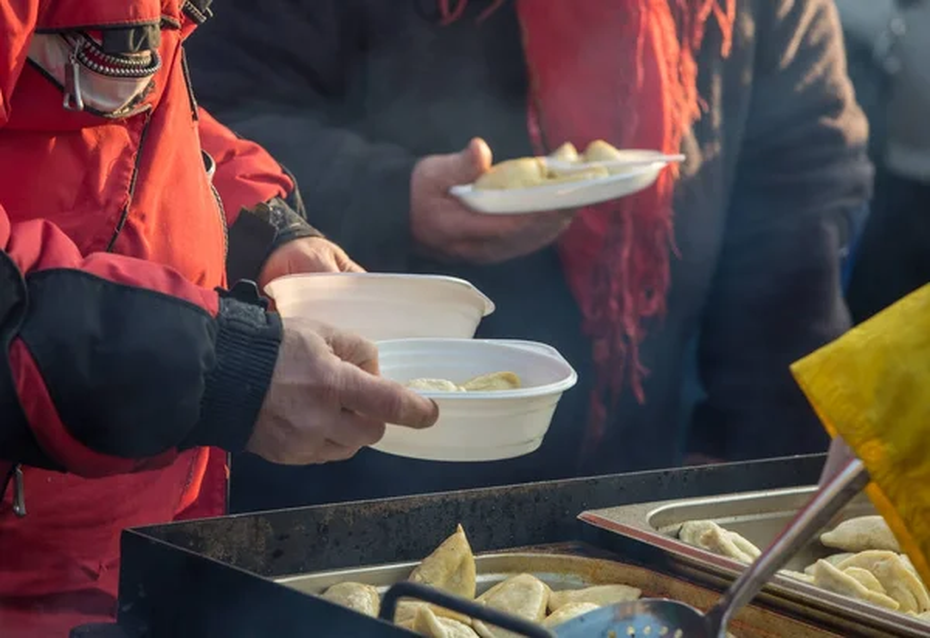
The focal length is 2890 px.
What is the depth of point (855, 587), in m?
2.42
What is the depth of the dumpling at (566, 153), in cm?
297.9
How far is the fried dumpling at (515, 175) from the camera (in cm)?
287.7
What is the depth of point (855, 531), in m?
2.62
